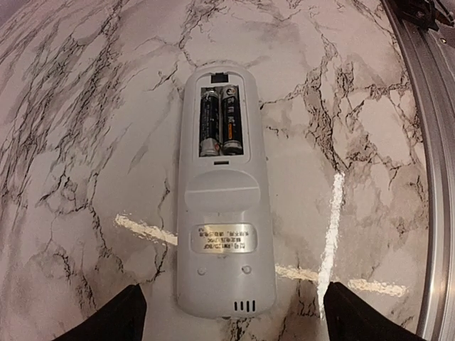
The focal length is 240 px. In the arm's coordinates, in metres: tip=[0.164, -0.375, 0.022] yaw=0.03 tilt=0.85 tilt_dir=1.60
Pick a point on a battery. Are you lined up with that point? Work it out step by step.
Battery: at (232, 141)
Where the gripper would land if it went straight down: (234, 300)
Error right in the image ≈ 0.000 m
Error up in the image ≈ 0.072 m
Image right, in the arm's axes = (cos(yaw), sin(yaw)) = (cos(0.03), sin(0.03)) = (1.000, 0.030)
Image up, in the arm's axes = (-sin(yaw), cos(yaw)) = (-0.030, 1.000)
Move = error right · image right + error up · image up = 0.000 · (1.000, 0.030) + 0.072 · (-0.030, 1.000) = (-0.002, 0.072) m
Target = tip + move = (0.164, -0.375) + (-0.002, 0.072) = (0.162, -0.303) m
Length of the move = √((-0.002)² + 0.072²) = 0.072 m
Lined up (within 0.02 m)? 0.072 ≥ 0.02, so no
